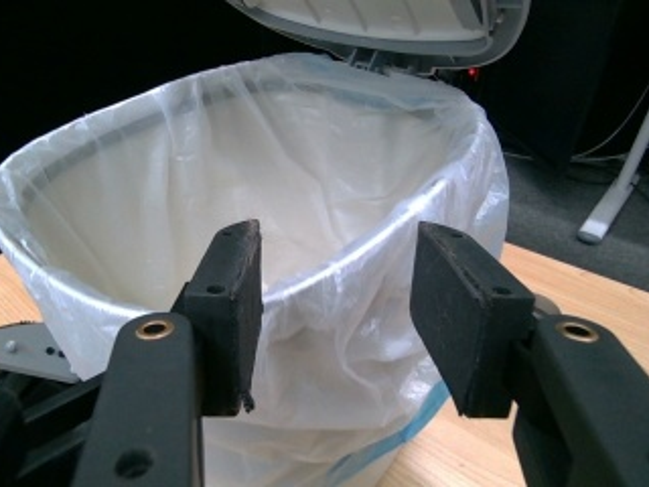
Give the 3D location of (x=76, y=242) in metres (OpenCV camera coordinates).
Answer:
(-0.132, 0.000, 0.227)

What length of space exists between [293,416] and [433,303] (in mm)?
71

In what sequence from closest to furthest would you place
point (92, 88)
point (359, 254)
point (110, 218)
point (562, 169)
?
point (359, 254)
point (110, 218)
point (92, 88)
point (562, 169)

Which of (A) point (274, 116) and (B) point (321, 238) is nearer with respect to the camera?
(A) point (274, 116)

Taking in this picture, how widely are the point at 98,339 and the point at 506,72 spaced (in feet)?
6.032

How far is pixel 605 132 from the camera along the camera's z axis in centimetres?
169.3

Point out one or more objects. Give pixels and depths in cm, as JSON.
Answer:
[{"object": "lid", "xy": [390, 21], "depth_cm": 22.0}]

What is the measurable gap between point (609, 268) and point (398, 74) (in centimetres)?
137.1

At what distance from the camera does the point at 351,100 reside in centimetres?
25.4

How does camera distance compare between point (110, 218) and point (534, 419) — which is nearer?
point (534, 419)

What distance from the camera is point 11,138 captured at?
33.60 inches

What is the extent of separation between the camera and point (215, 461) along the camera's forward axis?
16.4 cm

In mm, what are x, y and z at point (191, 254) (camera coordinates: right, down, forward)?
(-94, 8, 308)

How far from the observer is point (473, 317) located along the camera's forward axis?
7.8 centimetres

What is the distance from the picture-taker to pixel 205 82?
0.270 metres

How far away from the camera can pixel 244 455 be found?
0.161 meters

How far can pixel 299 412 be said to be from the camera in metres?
0.142

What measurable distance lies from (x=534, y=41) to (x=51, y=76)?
4.736 feet
